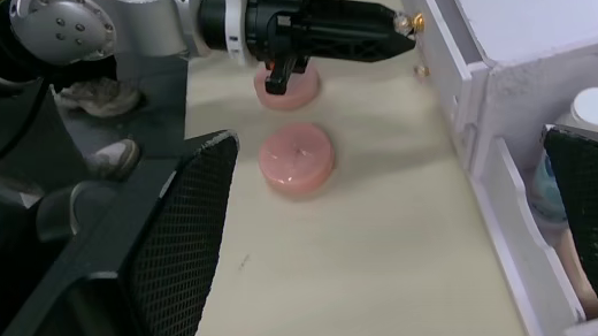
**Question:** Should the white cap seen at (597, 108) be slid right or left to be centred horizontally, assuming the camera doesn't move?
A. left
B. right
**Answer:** A.

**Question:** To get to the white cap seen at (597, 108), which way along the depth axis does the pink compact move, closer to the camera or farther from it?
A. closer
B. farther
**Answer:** A.

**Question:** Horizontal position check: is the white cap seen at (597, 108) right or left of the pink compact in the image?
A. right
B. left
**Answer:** A.

